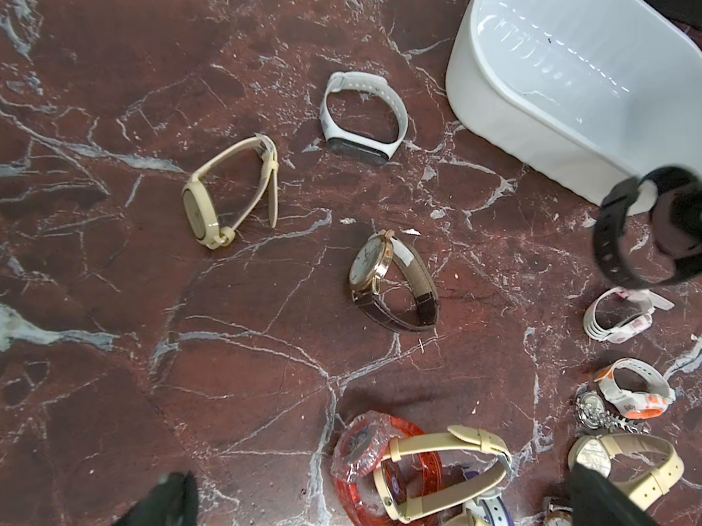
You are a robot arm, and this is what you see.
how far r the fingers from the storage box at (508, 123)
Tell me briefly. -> 27.2 cm away.
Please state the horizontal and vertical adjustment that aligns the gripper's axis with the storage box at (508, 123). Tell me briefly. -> Go 9.7 cm right and 4.0 cm up.
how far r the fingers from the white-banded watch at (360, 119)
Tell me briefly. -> 26.1 cm away.
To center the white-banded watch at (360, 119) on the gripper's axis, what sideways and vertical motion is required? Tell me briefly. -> You'd move 1.5 cm left and 4.2 cm up.
